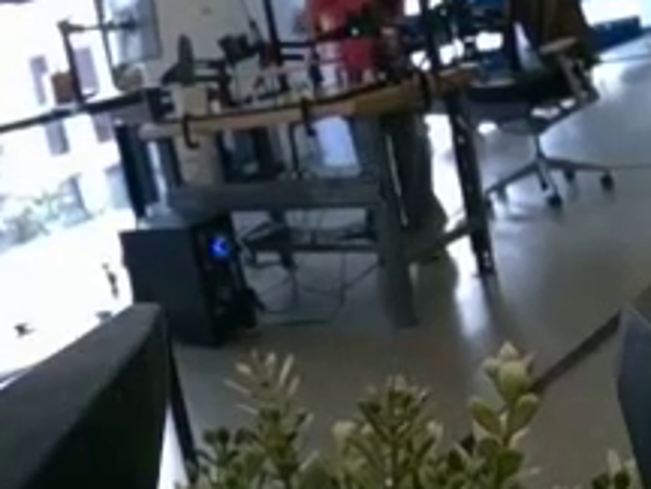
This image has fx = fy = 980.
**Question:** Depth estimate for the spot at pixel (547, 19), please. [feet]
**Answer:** roughly 12.8 feet

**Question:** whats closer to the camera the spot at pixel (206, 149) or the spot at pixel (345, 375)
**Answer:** the spot at pixel (345, 375)

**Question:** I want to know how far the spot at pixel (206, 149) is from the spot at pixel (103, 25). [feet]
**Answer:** roughly 3.8 feet

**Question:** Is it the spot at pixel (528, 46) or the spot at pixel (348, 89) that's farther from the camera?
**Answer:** the spot at pixel (528, 46)

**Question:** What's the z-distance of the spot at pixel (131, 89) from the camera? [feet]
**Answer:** roughly 14.1 feet

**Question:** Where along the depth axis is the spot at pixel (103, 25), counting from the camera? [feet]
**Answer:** roughly 14.4 feet

